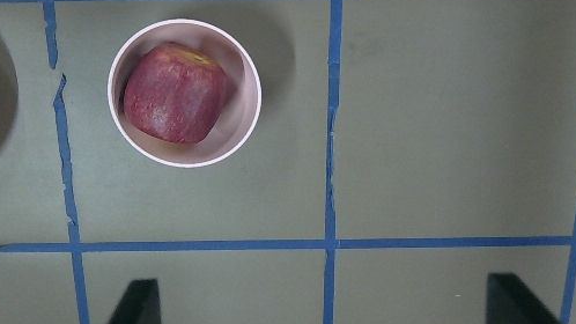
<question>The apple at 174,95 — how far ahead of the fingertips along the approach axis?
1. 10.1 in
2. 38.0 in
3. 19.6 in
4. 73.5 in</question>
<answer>1.</answer>
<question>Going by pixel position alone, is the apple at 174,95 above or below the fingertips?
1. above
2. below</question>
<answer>1.</answer>
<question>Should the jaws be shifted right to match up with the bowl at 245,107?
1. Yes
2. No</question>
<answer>2.</answer>
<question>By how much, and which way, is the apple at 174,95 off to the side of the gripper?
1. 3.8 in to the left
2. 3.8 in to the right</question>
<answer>1.</answer>
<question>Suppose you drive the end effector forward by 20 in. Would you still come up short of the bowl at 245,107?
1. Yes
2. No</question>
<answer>2.</answer>
